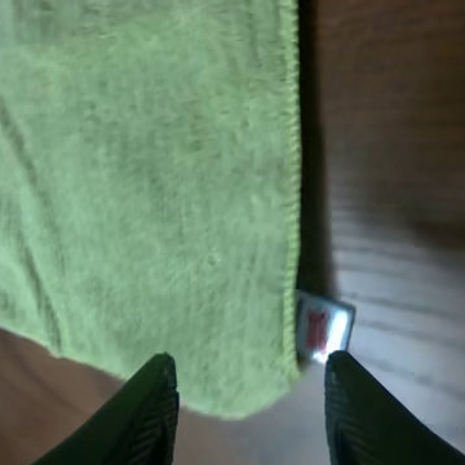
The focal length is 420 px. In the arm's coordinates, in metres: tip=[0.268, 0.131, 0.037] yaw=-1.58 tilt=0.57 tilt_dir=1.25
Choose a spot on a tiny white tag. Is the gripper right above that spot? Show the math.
Tiny white tag: at (323, 322)
Spot straight below the gripper: (328, 302)
Gap right in the picture ~ -0.001 m
Gap up in the picture ~ -0.008 m
Picture right, in the arm's axes = (cos(yaw), sin(yaw)) = (cos(-1.58), sin(-1.58)) = (-0.009, -1.000)
Picture up, in the arm's axes = (-sin(yaw), cos(yaw)) = (1.000, -0.009)
Move = gap right * picture right + gap up * picture up = -0.001 * (-0.009, -1.000) + (-0.008) * (1.000, -0.009) = (-0.008, 0.001) m
New position = tip + move = (0.268, 0.131) + (-0.008, 0.001) = (0.260, 0.132) m
Length of the move = sqrt((-0.008)**2 + 0.001**2) = 0.008 m
Lined up (within 0.02 m)? 0.008 < 0.02, so yes
